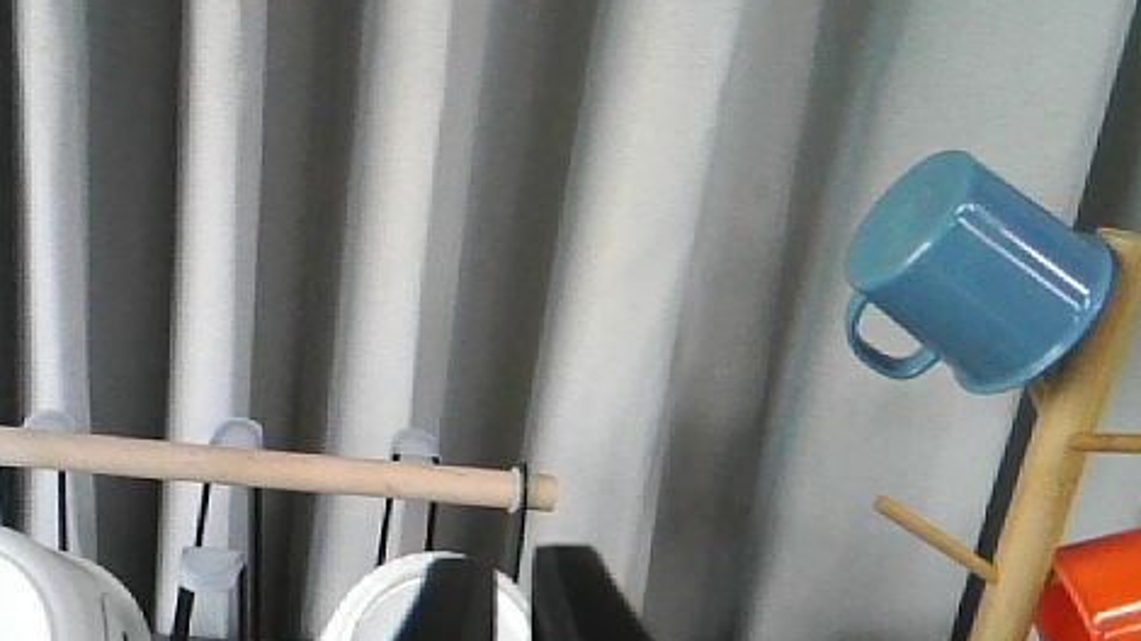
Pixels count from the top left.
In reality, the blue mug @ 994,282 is 3.7 inches wide.
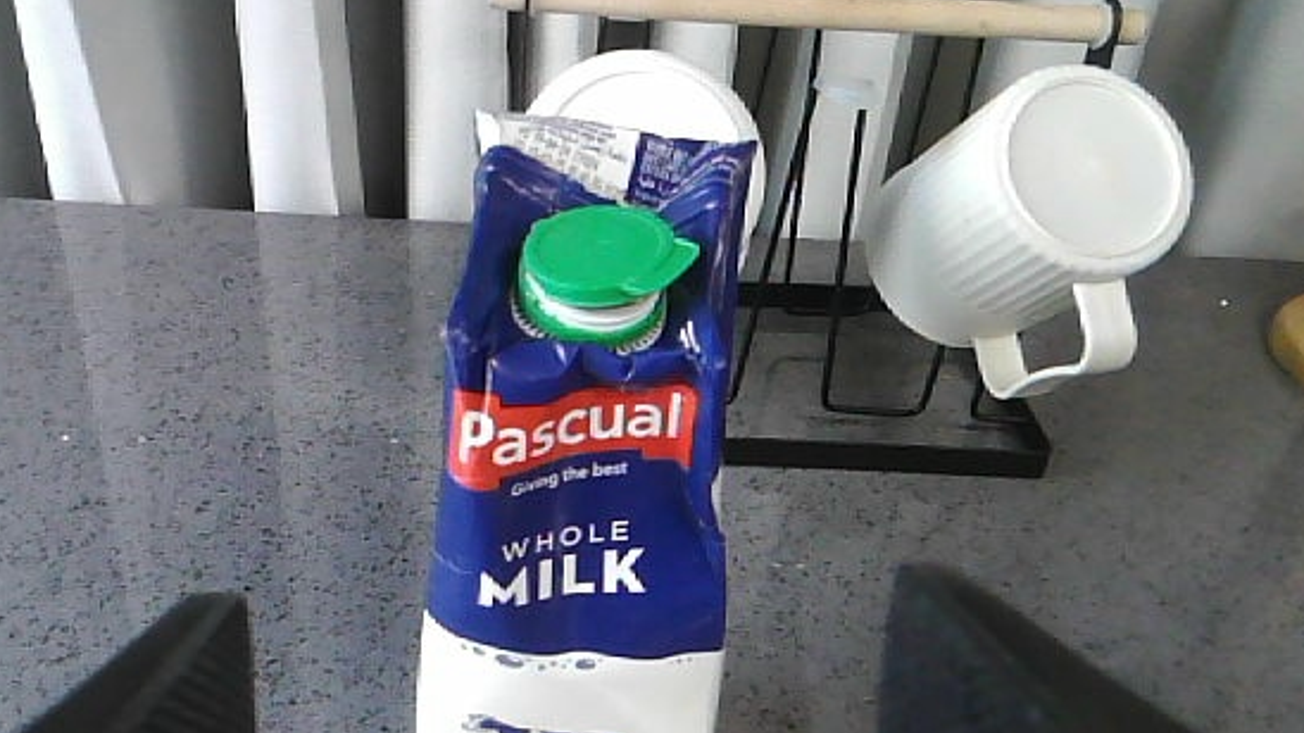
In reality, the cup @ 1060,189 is 4.5 inches wide.
